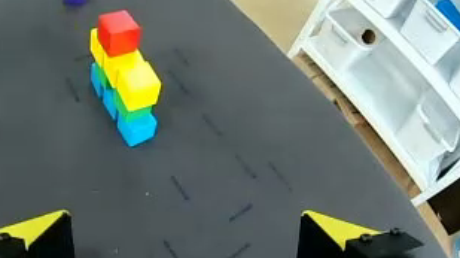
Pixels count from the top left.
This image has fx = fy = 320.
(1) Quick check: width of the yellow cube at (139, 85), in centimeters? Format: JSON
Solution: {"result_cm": 3.9}
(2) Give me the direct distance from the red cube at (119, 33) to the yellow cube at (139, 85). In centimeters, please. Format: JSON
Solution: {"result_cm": 5.0}
